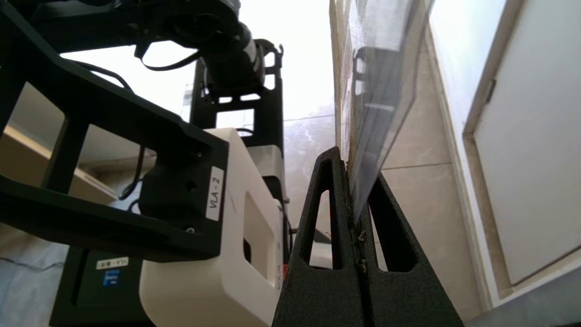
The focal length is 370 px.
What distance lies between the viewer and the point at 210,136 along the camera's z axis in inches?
11.04

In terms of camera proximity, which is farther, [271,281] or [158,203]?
[271,281]

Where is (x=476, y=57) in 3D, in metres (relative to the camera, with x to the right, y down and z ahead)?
(0.526, -0.299, 0.996)

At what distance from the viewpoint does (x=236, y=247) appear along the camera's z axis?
28.3cm

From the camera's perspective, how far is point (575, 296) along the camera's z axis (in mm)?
274

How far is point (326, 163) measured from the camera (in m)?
0.124

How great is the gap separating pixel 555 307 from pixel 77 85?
414 mm

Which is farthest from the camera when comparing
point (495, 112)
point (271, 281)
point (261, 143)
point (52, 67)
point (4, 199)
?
point (495, 112)

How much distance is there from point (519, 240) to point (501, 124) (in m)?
0.301

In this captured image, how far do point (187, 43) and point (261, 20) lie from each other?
1.479m

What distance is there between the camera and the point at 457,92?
1.222 metres

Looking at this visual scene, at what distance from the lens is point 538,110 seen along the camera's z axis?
27.67 inches

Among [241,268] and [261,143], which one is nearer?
[241,268]

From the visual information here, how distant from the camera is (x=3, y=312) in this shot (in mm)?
1459

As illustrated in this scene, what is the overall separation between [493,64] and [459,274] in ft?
2.263

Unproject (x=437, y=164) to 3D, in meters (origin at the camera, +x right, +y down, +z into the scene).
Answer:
(0.553, 0.004, 1.337)

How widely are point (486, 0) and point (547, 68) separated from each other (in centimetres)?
32.1

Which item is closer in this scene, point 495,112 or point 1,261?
point 495,112

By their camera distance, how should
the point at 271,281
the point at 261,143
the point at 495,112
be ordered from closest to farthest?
1. the point at 271,281
2. the point at 261,143
3. the point at 495,112

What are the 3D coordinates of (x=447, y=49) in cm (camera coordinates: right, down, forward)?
(58.4, -42.2, 131.7)

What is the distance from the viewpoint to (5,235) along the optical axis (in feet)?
5.411

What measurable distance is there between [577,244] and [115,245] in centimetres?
70.4

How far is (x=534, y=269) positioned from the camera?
0.758 metres
